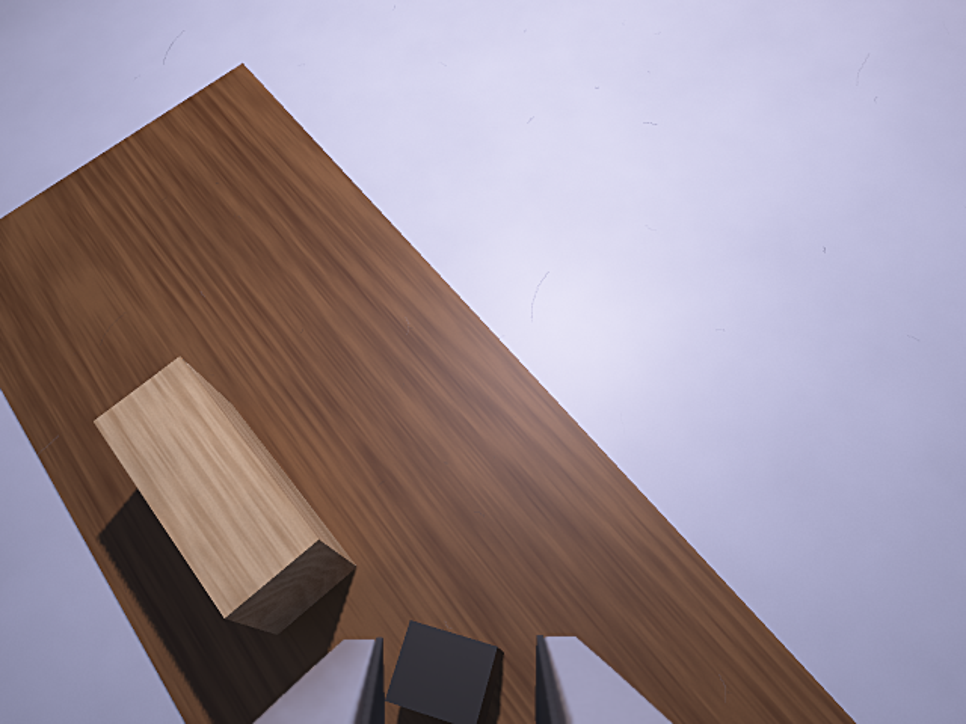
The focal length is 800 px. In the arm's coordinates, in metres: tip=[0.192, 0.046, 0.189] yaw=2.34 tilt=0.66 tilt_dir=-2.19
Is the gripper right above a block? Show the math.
Block: pixel (444, 674)
Spot straight below the gripper: (532, 707)
Gap right in the image ≈ -0.032 m
Gap up in the image ≈ 0.012 m
Image right, in the arm's axes = (cos(yaw), sin(yaw)) = (cos(2.34), sin(2.34)) = (-0.696, 0.718)
Image up, in the arm's axes = (-sin(yaw), cos(yaw)) = (-0.718, -0.696)
Move = gap right * image right + gap up * image up = -0.032 * (-0.696, 0.718) + 0.012 * (-0.718, -0.696) = (0.014, -0.031) m
New position = tip + move = (0.192, 0.046) + (0.014, -0.031) = (0.206, 0.015) m
Length of the move = sqrt(0.014^2 + (-0.031)^2) = 0.034 m
Lined up (within 0.02 m)? 0.034 >= 0.02, so no
